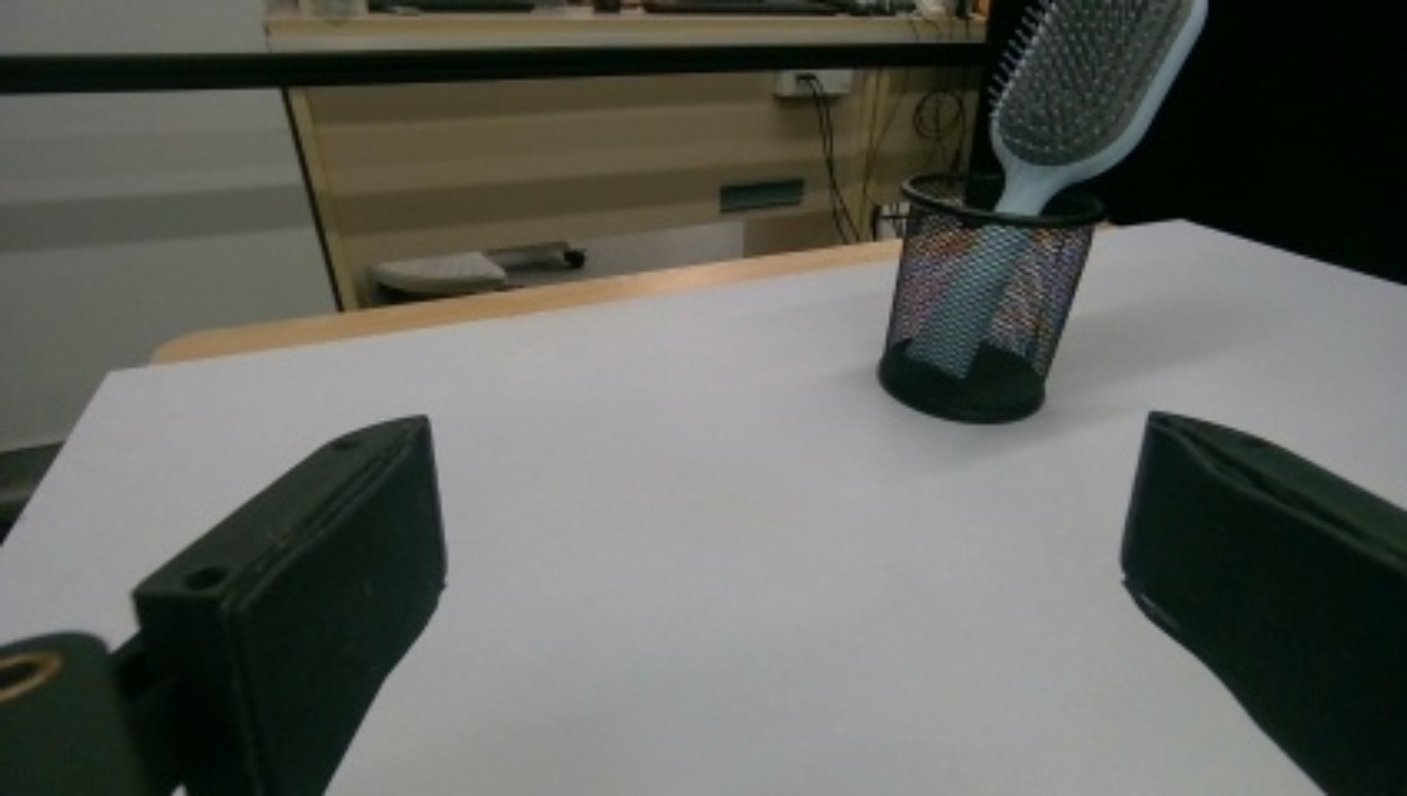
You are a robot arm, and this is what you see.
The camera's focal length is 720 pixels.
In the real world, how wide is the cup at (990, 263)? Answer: 76 mm
